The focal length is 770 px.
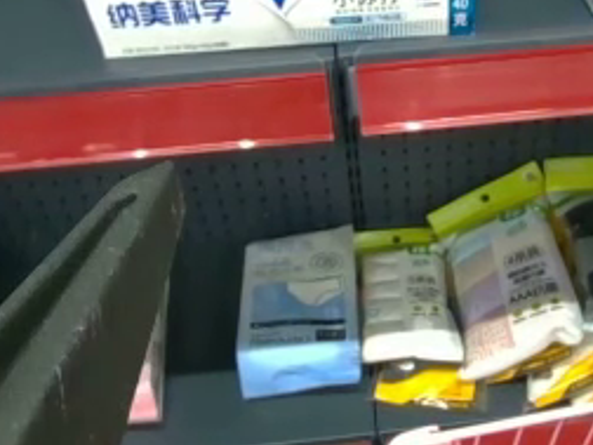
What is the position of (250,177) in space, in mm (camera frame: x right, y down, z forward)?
(-47, -50, 874)

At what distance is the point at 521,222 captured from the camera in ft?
2.59

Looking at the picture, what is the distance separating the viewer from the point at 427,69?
429mm

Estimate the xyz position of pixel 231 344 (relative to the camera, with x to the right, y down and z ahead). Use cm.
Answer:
(-6.4, 12.7, 83.0)

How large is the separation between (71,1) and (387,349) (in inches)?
16.41

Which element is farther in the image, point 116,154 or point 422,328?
point 422,328

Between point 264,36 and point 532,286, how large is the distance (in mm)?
428

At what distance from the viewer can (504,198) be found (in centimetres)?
82.3

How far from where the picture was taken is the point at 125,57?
46.3 cm

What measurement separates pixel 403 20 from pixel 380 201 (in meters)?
0.47

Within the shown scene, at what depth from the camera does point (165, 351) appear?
837 mm

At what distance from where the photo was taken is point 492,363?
0.72 meters

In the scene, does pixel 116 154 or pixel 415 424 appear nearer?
pixel 116 154

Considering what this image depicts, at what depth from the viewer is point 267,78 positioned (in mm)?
437

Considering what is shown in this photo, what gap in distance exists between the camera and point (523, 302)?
0.74 metres

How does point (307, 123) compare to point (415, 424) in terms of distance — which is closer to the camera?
point (307, 123)

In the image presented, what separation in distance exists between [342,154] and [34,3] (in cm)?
39.1

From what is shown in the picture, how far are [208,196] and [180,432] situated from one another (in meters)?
0.26

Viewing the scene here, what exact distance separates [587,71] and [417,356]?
396mm

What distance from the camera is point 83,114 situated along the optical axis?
448 millimetres

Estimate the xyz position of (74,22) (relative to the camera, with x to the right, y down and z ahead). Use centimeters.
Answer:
(-13.4, -12.4, 50.5)
